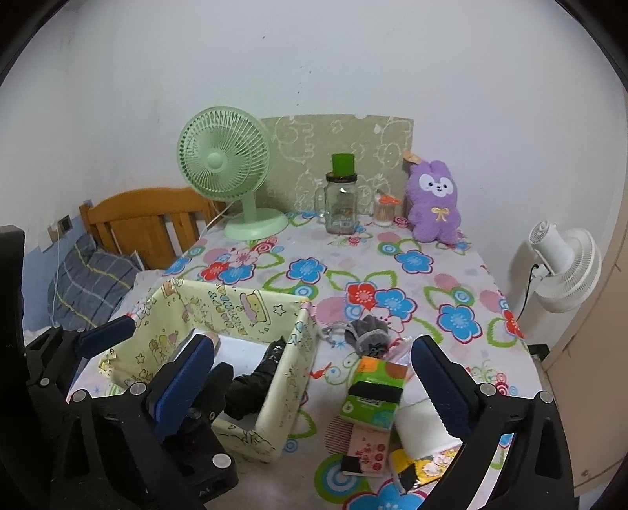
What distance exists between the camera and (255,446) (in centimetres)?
13.3

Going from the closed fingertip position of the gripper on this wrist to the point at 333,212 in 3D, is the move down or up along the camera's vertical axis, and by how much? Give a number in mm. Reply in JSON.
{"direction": "up", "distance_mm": 164}

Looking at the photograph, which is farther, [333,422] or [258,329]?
[258,329]

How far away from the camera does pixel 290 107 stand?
53.7 cm

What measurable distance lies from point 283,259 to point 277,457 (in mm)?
378

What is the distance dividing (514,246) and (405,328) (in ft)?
2.14

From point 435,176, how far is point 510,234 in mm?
377

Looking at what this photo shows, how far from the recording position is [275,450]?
0.16 meters

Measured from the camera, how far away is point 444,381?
0.249ft

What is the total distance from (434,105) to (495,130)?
197mm

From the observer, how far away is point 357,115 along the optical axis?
1.716ft

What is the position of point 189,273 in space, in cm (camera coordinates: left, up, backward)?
(26.0, -1.0, -46.6)

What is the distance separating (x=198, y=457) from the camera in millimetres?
59

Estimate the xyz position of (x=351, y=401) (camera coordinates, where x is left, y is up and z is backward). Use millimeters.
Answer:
(-39, -129, -209)

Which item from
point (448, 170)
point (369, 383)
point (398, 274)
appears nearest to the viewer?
point (369, 383)

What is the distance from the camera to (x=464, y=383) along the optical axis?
0.07 meters

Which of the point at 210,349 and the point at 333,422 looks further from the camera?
the point at 333,422

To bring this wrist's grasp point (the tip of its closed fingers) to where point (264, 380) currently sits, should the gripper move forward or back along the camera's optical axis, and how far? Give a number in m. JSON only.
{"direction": "forward", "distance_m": 0.090}

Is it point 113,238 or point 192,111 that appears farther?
point 113,238

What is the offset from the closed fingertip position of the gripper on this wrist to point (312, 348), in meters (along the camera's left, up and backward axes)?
(0.000, -0.053, -0.132)

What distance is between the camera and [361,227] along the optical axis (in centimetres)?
59.9

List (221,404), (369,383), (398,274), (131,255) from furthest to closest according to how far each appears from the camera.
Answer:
(131,255) → (398,274) → (369,383) → (221,404)

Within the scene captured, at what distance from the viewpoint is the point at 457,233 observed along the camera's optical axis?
1.842 ft

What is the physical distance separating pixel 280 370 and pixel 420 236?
467 mm

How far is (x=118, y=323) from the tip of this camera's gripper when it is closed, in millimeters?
147

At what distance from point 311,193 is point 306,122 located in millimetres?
207

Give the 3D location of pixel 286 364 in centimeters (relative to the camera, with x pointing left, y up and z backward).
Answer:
(2.1, -7.6, -18.2)
